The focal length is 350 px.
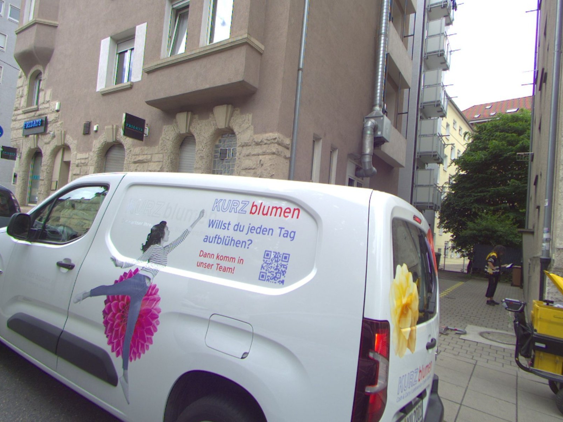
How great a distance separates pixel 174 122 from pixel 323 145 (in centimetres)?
420

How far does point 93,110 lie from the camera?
12401mm

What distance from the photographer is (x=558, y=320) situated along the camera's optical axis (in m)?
3.61

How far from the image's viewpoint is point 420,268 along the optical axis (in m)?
1.92

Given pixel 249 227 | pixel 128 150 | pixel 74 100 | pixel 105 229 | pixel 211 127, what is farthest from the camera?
pixel 74 100

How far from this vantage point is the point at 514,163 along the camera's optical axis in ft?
67.0

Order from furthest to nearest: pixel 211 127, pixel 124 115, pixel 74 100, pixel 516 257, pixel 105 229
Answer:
pixel 516 257, pixel 74 100, pixel 124 115, pixel 211 127, pixel 105 229

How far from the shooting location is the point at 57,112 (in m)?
13.9

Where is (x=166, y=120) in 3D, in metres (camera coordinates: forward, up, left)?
(10.04, 2.44, 3.22)

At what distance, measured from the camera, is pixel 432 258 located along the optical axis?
2081mm

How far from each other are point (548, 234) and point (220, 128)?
7311mm

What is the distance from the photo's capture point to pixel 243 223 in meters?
1.86

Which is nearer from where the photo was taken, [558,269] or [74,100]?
[558,269]

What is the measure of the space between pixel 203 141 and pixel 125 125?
2610 mm

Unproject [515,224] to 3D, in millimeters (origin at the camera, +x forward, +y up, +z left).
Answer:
(20023, -758, -13957)

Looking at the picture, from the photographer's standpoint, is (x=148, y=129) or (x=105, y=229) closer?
(x=105, y=229)

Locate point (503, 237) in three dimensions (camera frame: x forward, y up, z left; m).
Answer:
(16.92, -1.29, -11.18)

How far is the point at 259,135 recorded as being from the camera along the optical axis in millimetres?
7932

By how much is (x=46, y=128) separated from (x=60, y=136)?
4.97 ft

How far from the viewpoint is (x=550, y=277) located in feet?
13.7

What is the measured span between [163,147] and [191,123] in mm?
1234

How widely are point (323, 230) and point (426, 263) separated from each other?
951 mm

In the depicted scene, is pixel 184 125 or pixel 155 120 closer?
pixel 184 125
